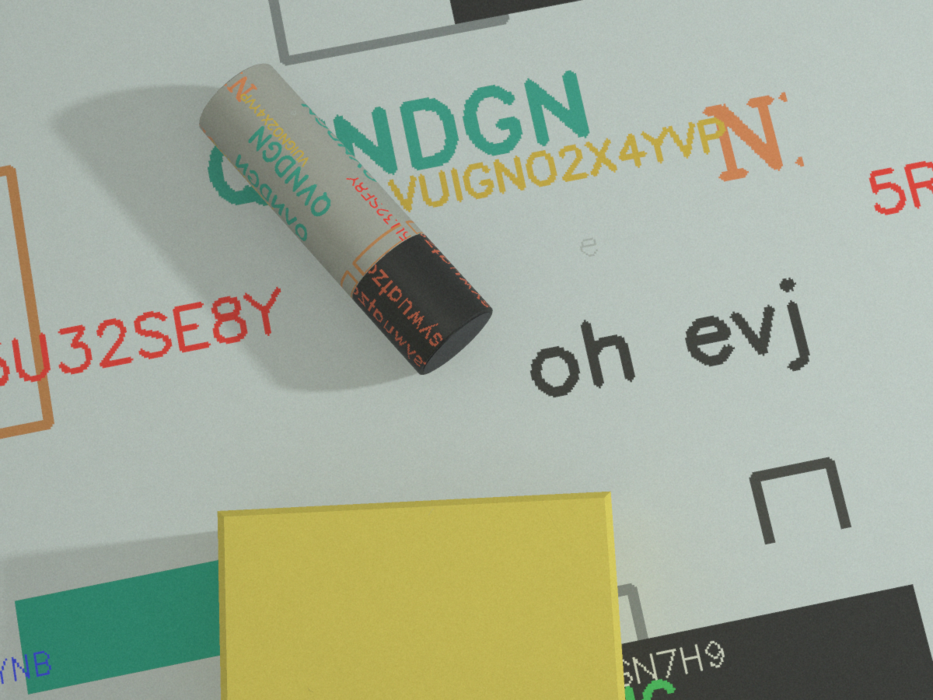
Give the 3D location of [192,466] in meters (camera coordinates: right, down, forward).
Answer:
(-0.052, 0.022, 0.353)

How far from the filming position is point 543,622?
1.062 feet

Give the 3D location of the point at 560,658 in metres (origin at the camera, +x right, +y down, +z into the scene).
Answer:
(0.016, 0.053, 0.322)

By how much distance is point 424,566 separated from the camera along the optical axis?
326mm

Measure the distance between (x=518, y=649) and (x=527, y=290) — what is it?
2.91 inches

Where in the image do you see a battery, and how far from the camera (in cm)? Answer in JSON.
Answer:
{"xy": [344, 218], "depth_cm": 34.6}

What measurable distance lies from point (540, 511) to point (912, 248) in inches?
3.71

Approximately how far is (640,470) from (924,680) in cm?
6.4

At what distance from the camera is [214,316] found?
360 mm

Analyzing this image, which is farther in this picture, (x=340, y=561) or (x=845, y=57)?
(x=845, y=57)

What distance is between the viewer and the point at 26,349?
14.13 inches

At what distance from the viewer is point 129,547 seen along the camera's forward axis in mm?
350

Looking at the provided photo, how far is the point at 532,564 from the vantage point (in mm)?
326

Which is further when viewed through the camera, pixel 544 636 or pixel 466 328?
pixel 466 328

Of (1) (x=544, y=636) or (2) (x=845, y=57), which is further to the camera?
(2) (x=845, y=57)

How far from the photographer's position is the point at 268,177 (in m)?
0.35

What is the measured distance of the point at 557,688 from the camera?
1.053ft

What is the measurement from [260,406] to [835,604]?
114 mm
